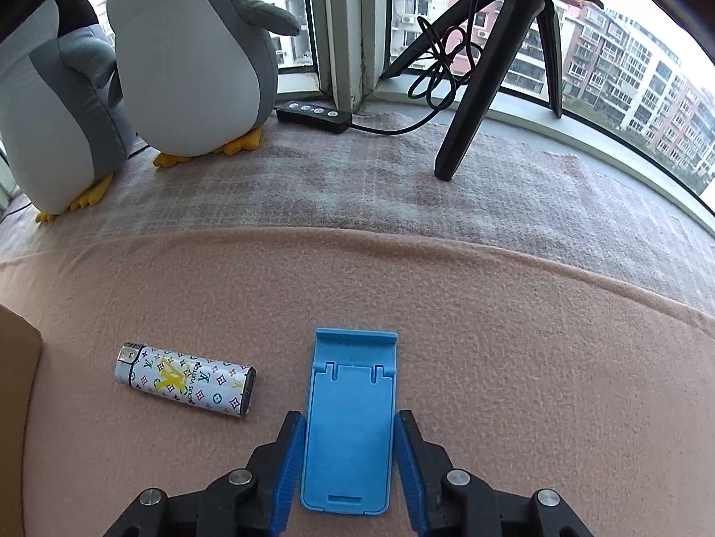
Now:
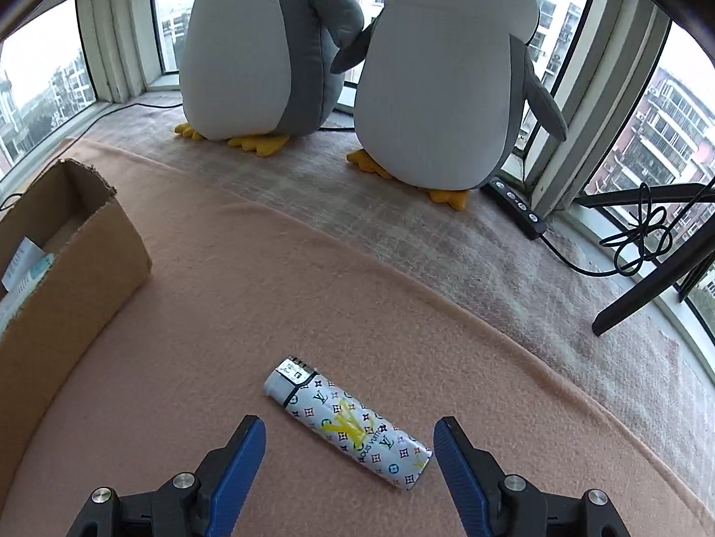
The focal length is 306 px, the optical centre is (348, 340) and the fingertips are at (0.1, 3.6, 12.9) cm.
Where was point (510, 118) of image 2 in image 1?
[244, 48]
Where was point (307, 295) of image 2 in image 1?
[133, 292]
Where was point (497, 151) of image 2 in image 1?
[252, 82]
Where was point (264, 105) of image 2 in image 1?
[78, 165]
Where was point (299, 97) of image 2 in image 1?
[97, 143]
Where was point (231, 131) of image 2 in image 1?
[68, 198]
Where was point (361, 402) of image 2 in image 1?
[181, 352]
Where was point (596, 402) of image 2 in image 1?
[464, 242]
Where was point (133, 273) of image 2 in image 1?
[29, 347]
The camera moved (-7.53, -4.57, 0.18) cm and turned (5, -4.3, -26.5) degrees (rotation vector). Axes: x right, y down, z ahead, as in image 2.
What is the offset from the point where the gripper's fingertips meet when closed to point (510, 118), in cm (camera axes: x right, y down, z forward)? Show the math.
Same point in image 1: (244, 48)
Lens distortion: too large to triangulate
Estimated depth ≈ 14.0 cm
Right of the camera ≈ 10.6 cm
Down from the camera ≈ -14.6 cm
Offset = (right, down, depth) - fingertips = (10.6, -14.6, 14.0) - (0.1, 3.6, 12.9) = (10.5, -18.2, 1.1) cm
Between the fingers? no
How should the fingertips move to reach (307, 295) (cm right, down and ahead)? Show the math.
Same point in image 1: (133, 292)
Lens distortion: too large to triangulate
Estimated depth ≈ 16.7 cm
Right of the camera = (x - centre x) * depth / focal length = (307 - 348) * 16.7 / 306 = -2.2 cm
Down from the camera = (y - centre y) * depth / focal length = (295 - 340) * 16.7 / 306 = -2.5 cm
Offset = (right, down, depth) - fingertips = (-2.2, -2.5, 16.7) - (0.1, 3.6, 12.9) = (-2.3, -6.1, 3.8) cm
Between the fingers? no
